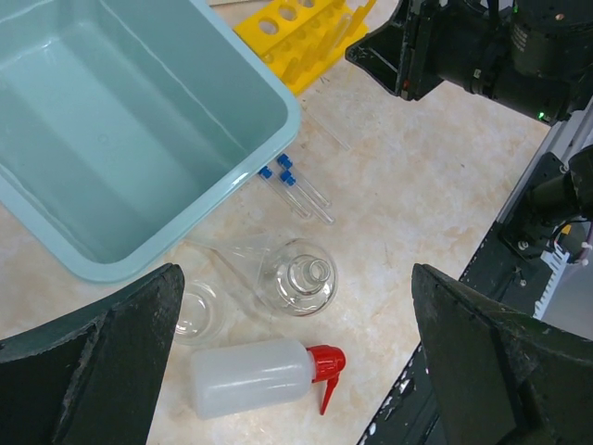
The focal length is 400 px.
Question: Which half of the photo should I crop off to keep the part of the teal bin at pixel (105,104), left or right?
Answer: right

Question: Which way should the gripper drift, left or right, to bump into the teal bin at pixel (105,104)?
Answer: left

